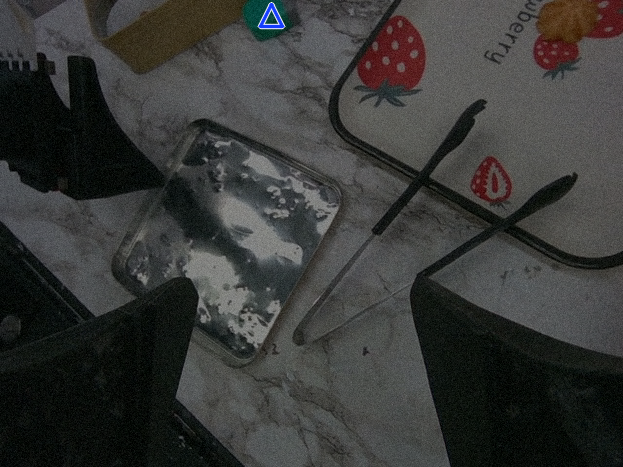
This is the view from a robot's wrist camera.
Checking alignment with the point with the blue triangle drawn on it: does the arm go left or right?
left
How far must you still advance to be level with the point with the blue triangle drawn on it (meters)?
0.325 metres
